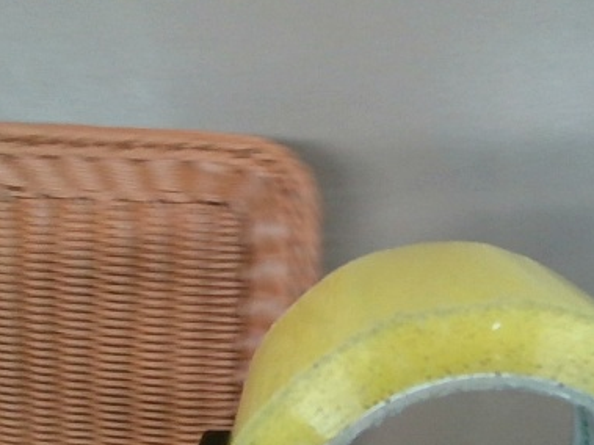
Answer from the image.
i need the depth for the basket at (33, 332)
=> 35.4 cm
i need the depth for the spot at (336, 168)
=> 35.0 cm
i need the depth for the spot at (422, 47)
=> 34.4 cm
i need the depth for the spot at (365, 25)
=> 34.2 cm
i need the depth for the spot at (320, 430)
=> 11.5 cm
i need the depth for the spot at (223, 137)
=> 29.0 cm
